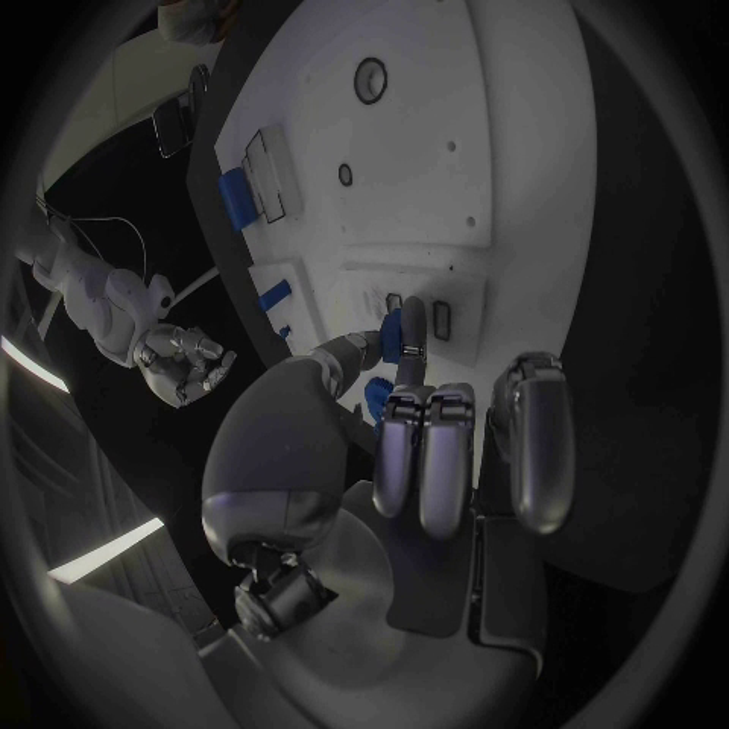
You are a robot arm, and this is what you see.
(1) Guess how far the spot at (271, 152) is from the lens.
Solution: 12.6 cm
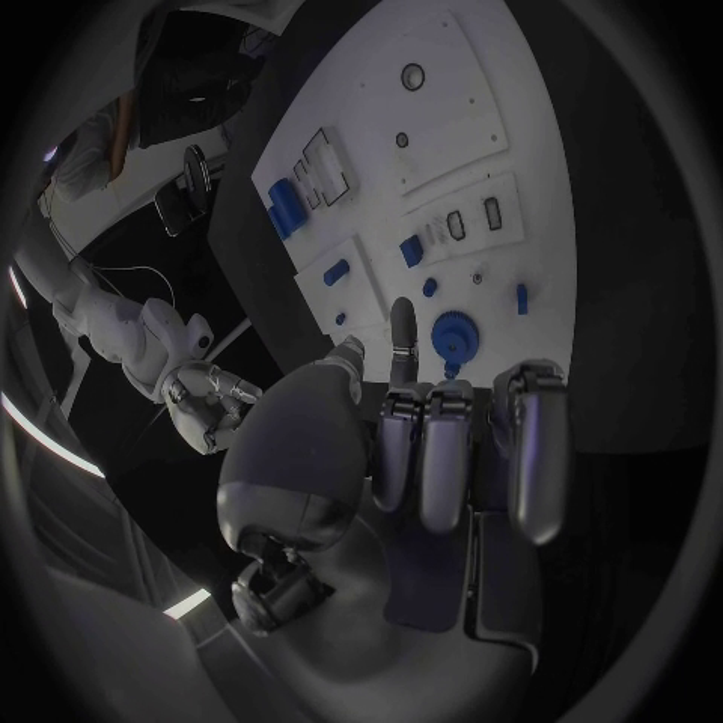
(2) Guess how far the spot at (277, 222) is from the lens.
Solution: 26.5 cm
